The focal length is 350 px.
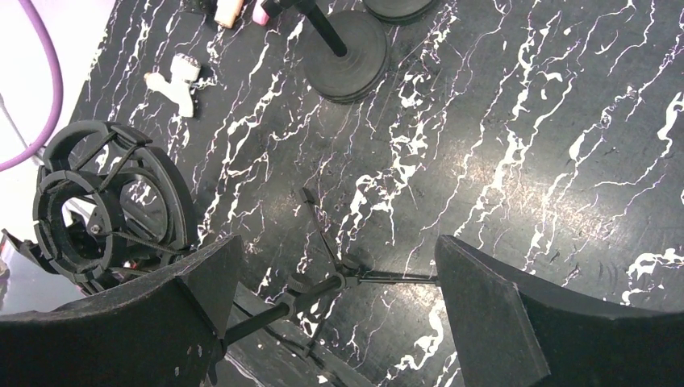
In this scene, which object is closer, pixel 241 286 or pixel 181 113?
pixel 241 286

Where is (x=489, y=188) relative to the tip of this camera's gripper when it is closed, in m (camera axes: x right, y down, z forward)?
(0.161, -0.029, 0.229)

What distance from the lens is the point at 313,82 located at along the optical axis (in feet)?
1.465

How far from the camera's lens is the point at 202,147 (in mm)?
526

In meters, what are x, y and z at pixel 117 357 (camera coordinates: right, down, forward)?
(-0.044, 0.031, 0.067)

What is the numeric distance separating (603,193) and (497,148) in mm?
109

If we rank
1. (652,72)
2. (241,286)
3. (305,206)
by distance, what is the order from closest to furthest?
(652,72) < (305,206) < (241,286)

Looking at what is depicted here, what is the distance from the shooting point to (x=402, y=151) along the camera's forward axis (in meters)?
0.415

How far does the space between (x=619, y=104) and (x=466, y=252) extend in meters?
0.341

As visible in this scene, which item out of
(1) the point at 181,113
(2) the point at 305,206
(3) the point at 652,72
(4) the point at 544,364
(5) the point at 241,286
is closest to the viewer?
(4) the point at 544,364

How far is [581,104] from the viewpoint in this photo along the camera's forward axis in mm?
351

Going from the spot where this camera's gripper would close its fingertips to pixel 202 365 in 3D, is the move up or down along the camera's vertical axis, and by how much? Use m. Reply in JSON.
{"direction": "down", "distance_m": 0.033}

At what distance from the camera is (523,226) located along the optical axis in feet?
1.196

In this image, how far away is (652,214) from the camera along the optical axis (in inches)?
12.82

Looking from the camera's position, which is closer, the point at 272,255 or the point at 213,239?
the point at 272,255

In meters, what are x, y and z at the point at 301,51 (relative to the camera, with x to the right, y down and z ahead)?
(-0.056, -0.198, 0.473)

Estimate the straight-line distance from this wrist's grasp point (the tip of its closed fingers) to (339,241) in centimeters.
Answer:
29.1

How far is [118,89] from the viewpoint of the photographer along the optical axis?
0.600 meters

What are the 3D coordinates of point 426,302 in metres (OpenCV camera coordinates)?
(0.095, 0.120, 0.396)

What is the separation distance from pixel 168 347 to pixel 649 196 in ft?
1.357

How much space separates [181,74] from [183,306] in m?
0.506

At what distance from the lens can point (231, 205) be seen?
19.72 inches

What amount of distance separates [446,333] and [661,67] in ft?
1.108

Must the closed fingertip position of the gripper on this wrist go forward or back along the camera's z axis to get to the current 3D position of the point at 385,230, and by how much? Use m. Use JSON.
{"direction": "forward", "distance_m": 0.268}

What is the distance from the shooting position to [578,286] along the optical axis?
0.344 m

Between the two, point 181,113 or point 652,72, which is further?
point 181,113

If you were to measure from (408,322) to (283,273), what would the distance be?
0.172 m
